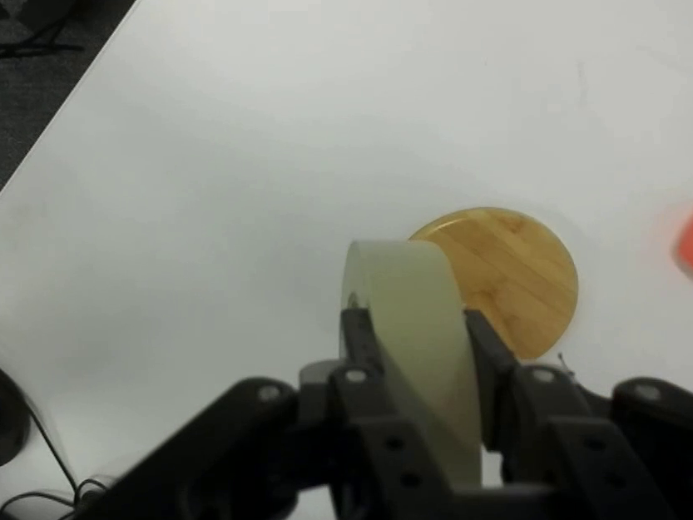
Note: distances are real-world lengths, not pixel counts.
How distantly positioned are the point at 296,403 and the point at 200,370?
0.481 meters

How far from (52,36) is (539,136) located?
974 mm

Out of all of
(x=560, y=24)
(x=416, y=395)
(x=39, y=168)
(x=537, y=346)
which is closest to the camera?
(x=416, y=395)

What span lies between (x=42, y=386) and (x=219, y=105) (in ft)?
1.124

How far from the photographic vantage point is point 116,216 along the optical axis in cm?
51.2

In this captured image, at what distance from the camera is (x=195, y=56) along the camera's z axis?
455 mm

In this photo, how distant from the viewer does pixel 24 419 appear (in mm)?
595

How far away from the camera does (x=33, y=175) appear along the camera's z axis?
19.55 inches

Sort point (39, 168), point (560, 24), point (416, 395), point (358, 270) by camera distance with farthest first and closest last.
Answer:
point (39, 168), point (560, 24), point (358, 270), point (416, 395)

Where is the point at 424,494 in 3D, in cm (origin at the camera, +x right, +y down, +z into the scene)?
(1.1, 3.3, 8.7)

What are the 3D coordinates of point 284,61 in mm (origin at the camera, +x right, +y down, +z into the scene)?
(-46, -149, 457)

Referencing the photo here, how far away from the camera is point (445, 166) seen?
49.2 cm

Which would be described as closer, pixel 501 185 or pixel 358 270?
pixel 358 270

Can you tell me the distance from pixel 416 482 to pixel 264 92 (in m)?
0.417

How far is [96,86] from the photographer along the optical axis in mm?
464

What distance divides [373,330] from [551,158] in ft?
1.232

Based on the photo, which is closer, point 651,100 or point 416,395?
point 416,395

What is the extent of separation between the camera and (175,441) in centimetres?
10.3

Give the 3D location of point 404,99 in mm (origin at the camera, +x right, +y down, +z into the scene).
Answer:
(43, -121, 469)

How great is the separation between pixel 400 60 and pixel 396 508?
1.369ft

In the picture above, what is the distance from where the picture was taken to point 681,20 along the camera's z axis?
44.6cm

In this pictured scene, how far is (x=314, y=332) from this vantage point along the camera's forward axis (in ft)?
1.832

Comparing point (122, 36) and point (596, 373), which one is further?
point (596, 373)
